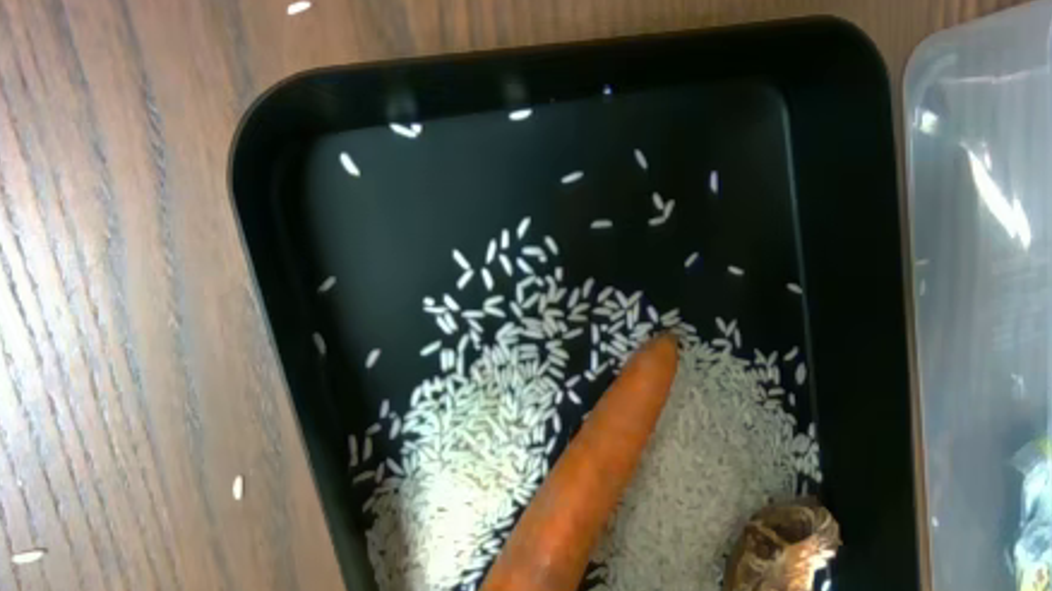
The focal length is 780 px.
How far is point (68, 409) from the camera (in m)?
0.201
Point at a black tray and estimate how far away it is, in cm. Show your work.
Location: (755, 102)
Edges: (314, 472), (909, 411)
Apparent size = √((909 - 314)² + (472 - 411)²) = 598 px
True size ≈ 19.1 cm
Depth = focal length · true size / apparent size = 780 · 19.1 / 598 = 24.9 cm
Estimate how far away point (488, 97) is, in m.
0.217
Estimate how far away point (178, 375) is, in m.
0.209
